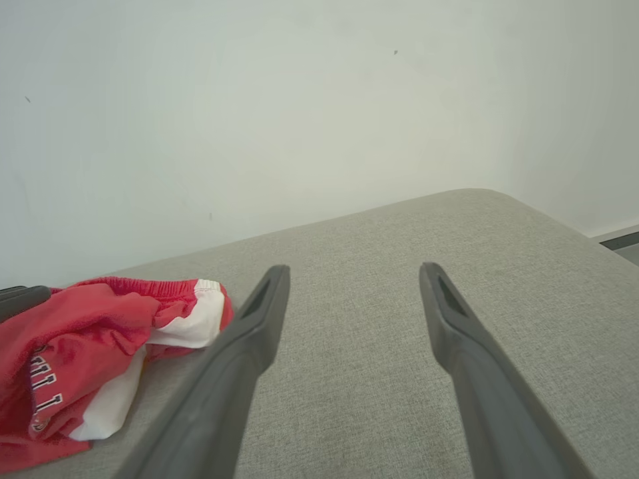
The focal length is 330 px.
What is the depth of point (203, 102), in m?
0.522
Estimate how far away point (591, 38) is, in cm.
57.6
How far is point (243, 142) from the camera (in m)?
0.560
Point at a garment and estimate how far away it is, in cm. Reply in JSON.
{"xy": [72, 339], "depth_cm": 19.3}
